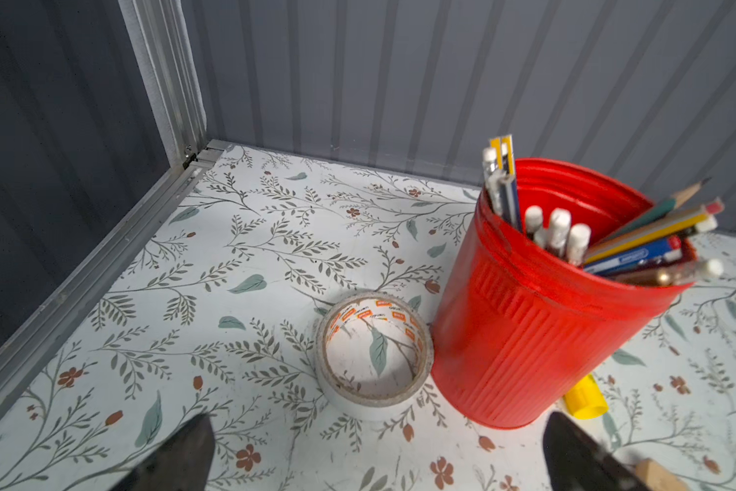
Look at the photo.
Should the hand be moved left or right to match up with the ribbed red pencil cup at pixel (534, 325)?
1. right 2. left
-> 1
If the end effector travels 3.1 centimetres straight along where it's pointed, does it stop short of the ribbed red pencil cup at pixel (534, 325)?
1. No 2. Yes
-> 2
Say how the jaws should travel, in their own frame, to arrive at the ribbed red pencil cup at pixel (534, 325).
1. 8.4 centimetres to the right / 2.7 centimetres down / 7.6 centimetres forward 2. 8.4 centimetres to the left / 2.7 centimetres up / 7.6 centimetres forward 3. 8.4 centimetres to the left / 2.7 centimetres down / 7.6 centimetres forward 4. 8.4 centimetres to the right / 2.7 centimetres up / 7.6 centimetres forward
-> 1
